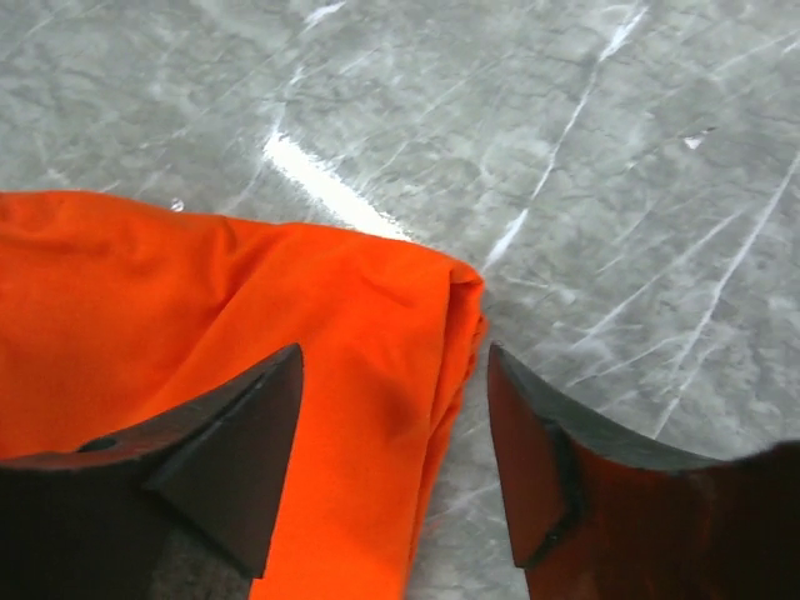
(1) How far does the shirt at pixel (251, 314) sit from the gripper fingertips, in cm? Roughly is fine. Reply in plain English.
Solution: The gap from the gripper tips to the shirt at pixel (251, 314) is around 10 cm.
